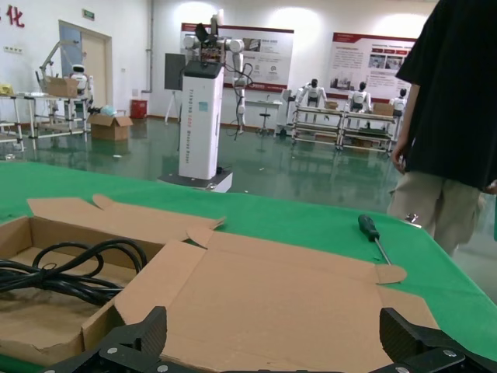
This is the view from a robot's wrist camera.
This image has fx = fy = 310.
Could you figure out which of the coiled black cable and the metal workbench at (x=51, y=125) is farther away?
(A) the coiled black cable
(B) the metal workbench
(B)

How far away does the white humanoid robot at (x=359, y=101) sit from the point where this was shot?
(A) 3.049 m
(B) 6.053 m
(B)

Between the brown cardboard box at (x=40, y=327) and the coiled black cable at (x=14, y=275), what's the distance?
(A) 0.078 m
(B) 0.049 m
(A)

